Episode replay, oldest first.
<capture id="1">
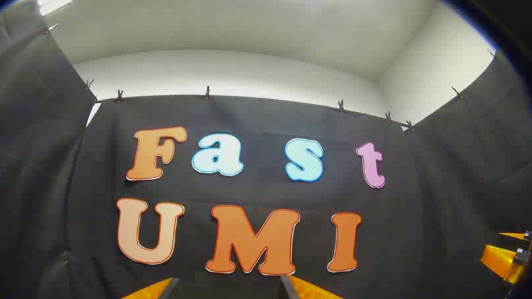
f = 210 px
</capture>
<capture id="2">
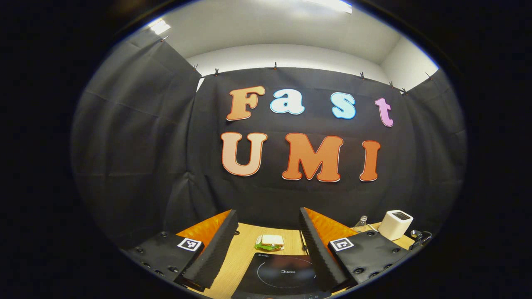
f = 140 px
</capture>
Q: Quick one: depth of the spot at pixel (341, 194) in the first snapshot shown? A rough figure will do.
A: Depth: 70 centimeters.
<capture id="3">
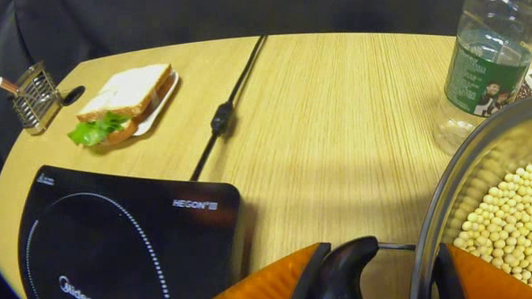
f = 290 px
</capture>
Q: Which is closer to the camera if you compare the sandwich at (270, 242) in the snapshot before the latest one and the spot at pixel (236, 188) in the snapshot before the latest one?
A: It's the sandwich at (270, 242) in the snapshot before the latest one.
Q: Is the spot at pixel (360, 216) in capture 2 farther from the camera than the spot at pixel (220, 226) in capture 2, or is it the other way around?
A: The more distant is the spot at pixel (360, 216) in capture 2.
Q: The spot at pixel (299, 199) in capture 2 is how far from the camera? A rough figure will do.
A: Estimated at 73 centimeters.
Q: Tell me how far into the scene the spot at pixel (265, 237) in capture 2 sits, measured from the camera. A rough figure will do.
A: Depth: 53 centimeters.
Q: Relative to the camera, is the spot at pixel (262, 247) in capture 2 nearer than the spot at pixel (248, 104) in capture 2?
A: yes
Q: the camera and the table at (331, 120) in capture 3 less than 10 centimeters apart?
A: no
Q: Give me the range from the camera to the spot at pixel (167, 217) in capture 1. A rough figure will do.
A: The camera is 60 centimeters from the spot at pixel (167, 217) in capture 1.
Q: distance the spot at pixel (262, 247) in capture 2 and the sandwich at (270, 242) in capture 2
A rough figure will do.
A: Close to 5 centimeters.
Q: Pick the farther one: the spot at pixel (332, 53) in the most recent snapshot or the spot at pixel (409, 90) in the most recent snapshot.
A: The spot at pixel (332, 53) in the most recent snapshot is farther.
